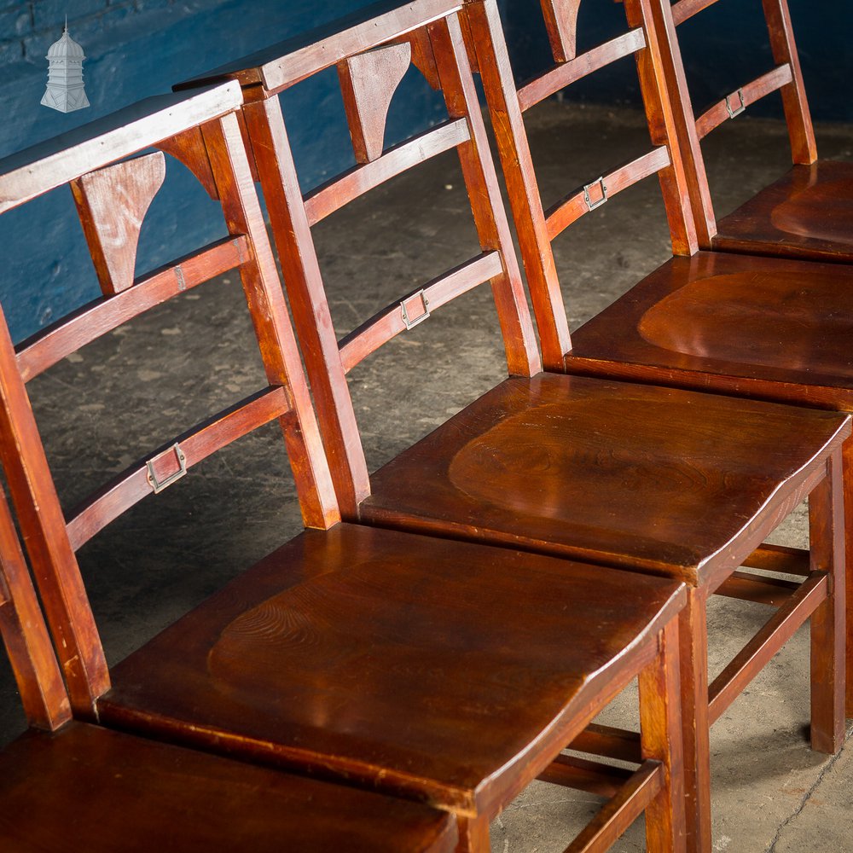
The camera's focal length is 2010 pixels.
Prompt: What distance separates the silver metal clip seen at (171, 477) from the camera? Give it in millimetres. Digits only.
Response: 2002

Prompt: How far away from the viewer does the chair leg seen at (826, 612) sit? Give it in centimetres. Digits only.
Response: 235.3

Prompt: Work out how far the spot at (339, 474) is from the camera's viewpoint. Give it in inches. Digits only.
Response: 86.0

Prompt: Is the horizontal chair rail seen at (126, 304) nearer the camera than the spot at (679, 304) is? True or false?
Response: true

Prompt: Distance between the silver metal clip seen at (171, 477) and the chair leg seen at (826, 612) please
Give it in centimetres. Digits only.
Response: 82.0

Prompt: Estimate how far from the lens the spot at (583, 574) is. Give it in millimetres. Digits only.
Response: 1986

